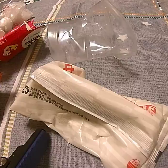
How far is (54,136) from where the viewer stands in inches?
4.62

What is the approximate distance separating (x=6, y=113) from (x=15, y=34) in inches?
3.37

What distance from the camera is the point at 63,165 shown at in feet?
0.331

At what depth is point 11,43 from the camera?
154mm

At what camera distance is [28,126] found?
126mm

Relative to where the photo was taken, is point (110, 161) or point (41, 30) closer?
point (110, 161)

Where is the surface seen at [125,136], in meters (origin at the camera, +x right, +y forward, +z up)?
(0.027, 0.091, -0.035)

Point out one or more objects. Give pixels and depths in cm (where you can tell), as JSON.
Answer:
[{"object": "red snack packet", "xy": [9, 44], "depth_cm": 15.3}, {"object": "desk", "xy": [160, 71], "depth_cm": 14.2}, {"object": "clear plastic cup", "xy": [91, 35]}, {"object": "crumpled white wrapper", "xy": [96, 116], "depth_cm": 9.6}]

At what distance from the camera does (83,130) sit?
0.348ft

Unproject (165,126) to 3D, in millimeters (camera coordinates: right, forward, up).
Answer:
(64, 101, -35)

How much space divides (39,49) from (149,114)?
16.1cm

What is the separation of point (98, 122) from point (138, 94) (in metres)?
0.052

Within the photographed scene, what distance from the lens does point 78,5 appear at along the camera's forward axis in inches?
10.53

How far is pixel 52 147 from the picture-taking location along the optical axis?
11.1 centimetres

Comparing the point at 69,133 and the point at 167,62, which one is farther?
the point at 167,62

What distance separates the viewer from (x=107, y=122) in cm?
9.7

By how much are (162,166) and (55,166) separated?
8.4 centimetres
